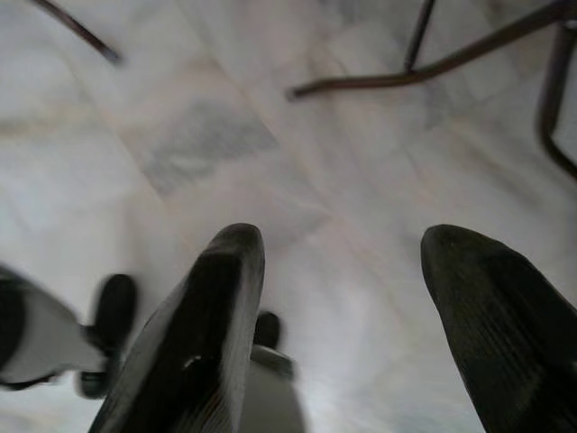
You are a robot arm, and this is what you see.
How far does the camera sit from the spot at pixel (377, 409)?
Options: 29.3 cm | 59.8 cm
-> 59.8 cm
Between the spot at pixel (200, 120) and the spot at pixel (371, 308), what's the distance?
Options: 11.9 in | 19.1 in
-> 19.1 in
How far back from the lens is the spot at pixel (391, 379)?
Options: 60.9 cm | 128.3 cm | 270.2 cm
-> 60.9 cm
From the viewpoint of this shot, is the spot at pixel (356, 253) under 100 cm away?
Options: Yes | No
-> Yes
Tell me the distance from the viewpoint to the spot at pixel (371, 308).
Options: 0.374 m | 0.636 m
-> 0.636 m
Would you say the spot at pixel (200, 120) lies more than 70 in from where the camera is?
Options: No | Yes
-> No
